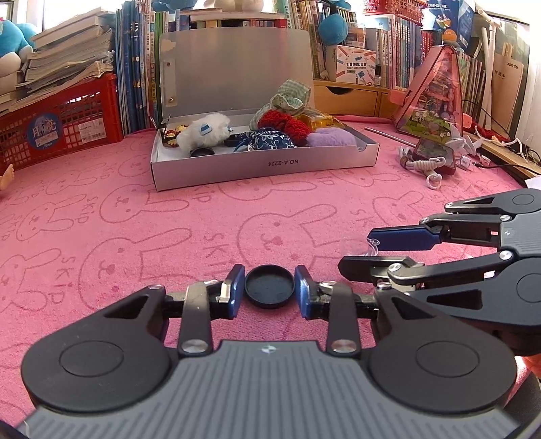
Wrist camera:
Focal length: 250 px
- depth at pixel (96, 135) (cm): 40.6
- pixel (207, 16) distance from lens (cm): 39.1
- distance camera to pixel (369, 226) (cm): 22.5
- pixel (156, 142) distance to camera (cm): 31.6
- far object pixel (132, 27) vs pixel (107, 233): pixel (132, 27)
